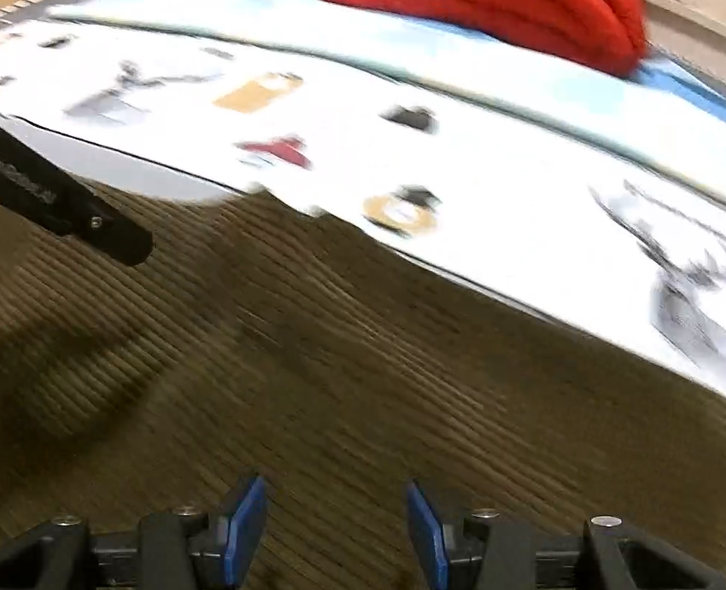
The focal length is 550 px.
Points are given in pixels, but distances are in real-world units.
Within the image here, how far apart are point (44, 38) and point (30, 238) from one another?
0.689 m

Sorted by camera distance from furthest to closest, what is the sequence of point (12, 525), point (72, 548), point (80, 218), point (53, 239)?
point (53, 239), point (12, 525), point (80, 218), point (72, 548)

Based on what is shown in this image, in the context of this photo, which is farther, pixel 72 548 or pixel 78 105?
pixel 78 105

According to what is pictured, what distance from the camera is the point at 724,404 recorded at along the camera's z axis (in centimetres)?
23.4

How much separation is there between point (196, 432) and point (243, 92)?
457 millimetres

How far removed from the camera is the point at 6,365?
0.822 ft

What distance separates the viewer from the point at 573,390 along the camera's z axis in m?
0.243

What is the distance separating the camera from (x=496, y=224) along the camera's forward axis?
16.90 inches

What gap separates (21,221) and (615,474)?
39.1 centimetres

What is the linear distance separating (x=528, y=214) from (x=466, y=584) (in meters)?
0.402

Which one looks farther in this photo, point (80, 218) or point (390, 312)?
point (390, 312)

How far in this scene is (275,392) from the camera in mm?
249

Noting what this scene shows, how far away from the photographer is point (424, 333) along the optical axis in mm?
268

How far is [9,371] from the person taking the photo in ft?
0.812

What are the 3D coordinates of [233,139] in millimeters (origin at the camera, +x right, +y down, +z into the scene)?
(-120, -149, 494)

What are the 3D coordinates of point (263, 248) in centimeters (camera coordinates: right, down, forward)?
(-5.7, -2.7, 31.1)

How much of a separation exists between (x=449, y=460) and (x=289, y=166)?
1.038 ft

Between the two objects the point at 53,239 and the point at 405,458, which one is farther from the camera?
the point at 53,239

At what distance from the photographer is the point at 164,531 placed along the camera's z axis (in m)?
0.083

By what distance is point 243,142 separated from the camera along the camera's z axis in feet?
1.608

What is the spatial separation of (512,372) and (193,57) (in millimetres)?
622

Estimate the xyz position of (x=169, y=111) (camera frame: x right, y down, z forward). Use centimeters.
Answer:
(-20.0, -19.9, 53.4)

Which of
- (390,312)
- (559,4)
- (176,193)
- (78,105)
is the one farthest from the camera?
(559,4)
